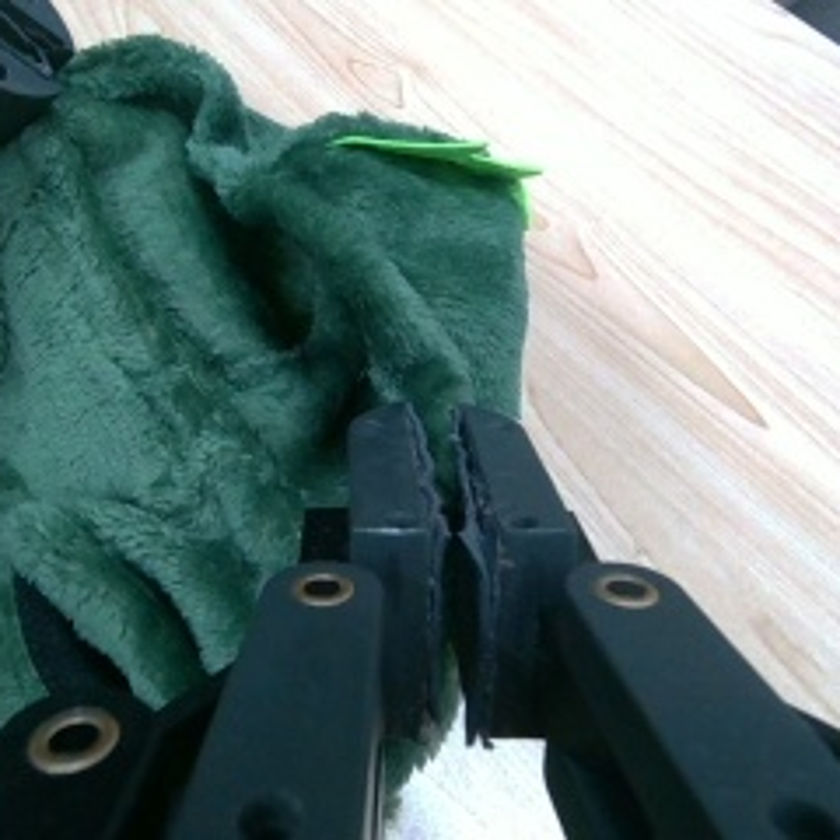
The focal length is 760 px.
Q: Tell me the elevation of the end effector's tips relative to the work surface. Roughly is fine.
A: 10 centimeters
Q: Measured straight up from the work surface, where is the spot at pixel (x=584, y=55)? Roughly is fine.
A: 0 centimeters
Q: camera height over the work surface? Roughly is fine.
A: 20 centimeters
